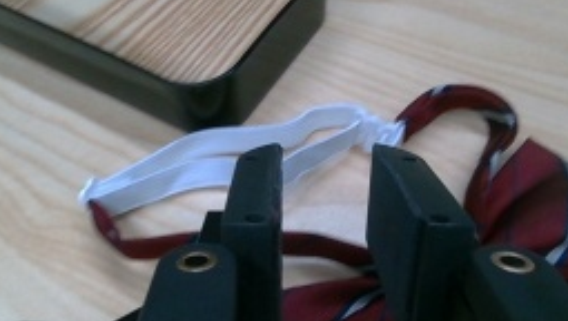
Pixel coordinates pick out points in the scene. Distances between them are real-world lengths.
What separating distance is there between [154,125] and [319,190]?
0.235 ft

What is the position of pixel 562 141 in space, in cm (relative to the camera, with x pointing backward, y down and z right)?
(-17.9, -0.7, 10.4)

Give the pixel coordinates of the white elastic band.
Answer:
(206, 168)

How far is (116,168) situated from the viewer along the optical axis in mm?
183

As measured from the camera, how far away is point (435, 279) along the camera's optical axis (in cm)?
7.5

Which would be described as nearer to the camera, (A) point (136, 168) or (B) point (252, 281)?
(B) point (252, 281)

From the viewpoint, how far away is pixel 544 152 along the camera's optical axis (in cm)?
16.4

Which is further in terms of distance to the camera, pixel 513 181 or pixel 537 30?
pixel 537 30

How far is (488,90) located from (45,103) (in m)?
0.177

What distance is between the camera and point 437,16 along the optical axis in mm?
221

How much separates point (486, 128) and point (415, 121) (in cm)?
3.0

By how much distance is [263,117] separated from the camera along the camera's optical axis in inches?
7.60

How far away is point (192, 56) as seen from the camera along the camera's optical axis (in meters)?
0.203

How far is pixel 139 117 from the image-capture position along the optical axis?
0.645ft

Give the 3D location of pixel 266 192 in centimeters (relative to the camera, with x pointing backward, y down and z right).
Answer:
(-8.5, 0.6, -0.3)

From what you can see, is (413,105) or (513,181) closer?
(513,181)

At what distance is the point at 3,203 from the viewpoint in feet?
0.583

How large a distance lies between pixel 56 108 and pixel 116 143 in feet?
0.117
